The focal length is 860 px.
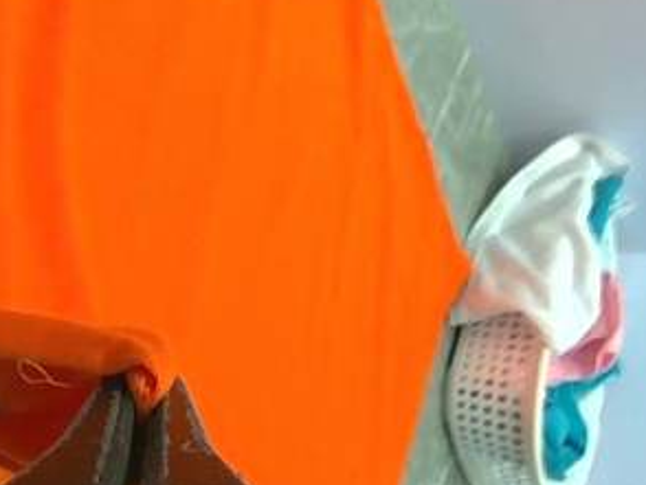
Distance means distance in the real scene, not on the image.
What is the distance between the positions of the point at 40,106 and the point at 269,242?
191mm

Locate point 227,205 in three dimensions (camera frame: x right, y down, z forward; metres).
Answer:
(-0.050, -0.019, 0.443)

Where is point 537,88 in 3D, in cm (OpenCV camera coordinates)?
(19.2, -14.0, 83.7)

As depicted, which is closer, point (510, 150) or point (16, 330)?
point (16, 330)

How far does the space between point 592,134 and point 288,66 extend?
465 millimetres

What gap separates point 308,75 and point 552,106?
15.80 inches

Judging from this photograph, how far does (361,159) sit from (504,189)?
0.28 m

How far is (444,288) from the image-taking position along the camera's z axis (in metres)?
0.74

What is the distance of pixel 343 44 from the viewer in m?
0.56

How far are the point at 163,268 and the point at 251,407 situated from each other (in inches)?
4.48

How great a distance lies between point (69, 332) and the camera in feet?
0.49

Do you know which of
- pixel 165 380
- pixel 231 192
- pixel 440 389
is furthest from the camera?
pixel 440 389

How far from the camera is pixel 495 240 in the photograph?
2.608 feet

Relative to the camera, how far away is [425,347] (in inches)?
27.91

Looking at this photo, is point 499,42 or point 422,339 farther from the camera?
point 499,42

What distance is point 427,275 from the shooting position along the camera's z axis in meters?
0.70

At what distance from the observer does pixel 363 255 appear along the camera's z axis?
23.53 inches

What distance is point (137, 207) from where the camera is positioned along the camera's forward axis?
1.227 feet

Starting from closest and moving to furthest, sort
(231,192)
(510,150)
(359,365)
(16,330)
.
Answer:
(16,330) → (231,192) → (359,365) → (510,150)

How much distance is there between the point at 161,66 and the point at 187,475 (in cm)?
31.7

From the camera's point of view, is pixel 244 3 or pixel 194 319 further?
pixel 244 3

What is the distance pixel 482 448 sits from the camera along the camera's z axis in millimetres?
757

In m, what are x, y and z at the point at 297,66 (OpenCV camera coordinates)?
(-0.016, -0.101, 0.505)
